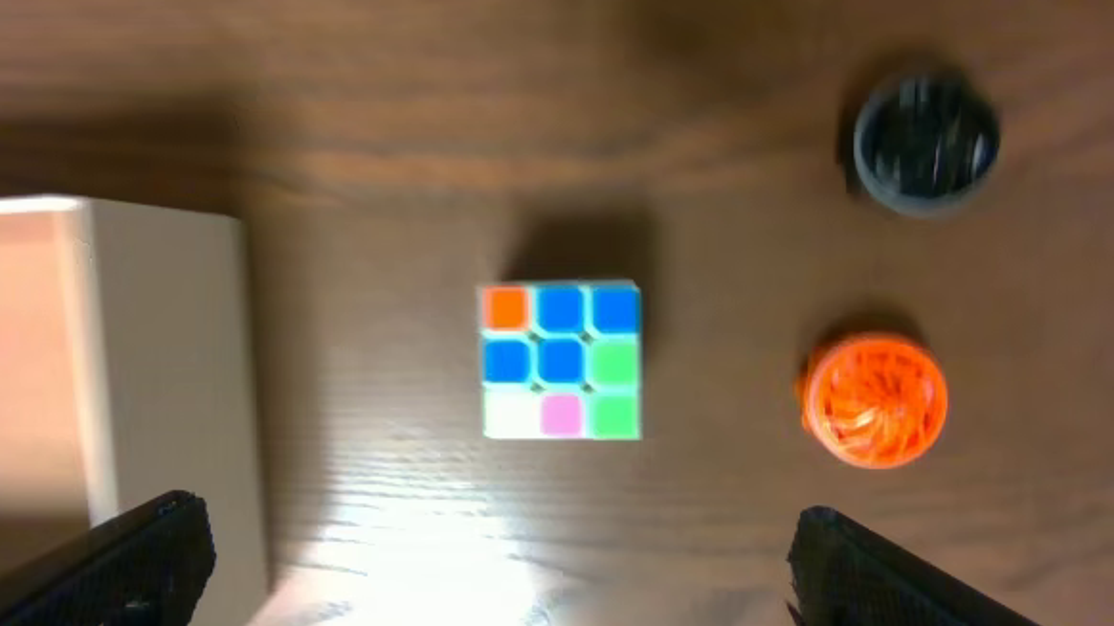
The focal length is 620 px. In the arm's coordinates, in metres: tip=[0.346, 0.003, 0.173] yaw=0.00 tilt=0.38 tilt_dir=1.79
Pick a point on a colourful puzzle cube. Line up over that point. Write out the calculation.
Colourful puzzle cube: at (561, 358)
Spot straight below the gripper: (529, 397)
Error right in the picture ≈ 0.011 m
Error up in the picture ≈ 0.014 m
Picture right, in the arm's axes = (cos(yaw), sin(yaw)) = (cos(0.00), sin(0.00)) = (1.000, 0.000)
Picture up, in the arm's axes = (-sin(yaw), cos(yaw)) = (0.000, 1.000)
Move = error right × picture right + error up × picture up = 0.011 × (1.000, 0.000) + 0.014 × (0.000, 1.000) = (0.011, 0.014) m
New position = tip + move = (0.346, 0.003) + (0.011, 0.014) = (0.357, 0.017) m
Length of the move = √(0.011² + 0.014²) = 0.018 m
Lined up already (within 0.02 m)? 0.018 < 0.02, so yes
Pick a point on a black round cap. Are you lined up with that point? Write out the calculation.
Black round cap: at (925, 138)
Spot straight below the gripper: (529, 397)
Error right in the picture ≈ 0.150 m
Error up in the picture ≈ 0.097 m
Picture right, in the arm's axes = (cos(yaw), sin(yaw)) = (cos(0.00), sin(0.00)) = (1.000, 0.000)
Picture up, in the arm's axes = (-sin(yaw), cos(yaw)) = (0.000, 1.000)
Move = error right × picture right + error up × picture up = 0.150 × (1.000, 0.000) + 0.097 × (0.000, 1.000) = (0.150, 0.097) m
New position = tip + move = (0.346, 0.003) + (0.150, 0.097) = (0.496, 0.100) m
Length of the move = √(0.150² + 0.097²) = 0.179 m
Lined up (within 0.02 m)? 0.179 ≥ 0.02, so no
